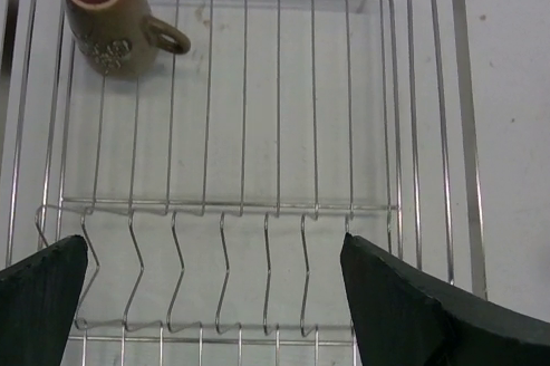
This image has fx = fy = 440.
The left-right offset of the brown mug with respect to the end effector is seven centimetres to the left.
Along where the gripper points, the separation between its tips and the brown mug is twenty-one centimetres.
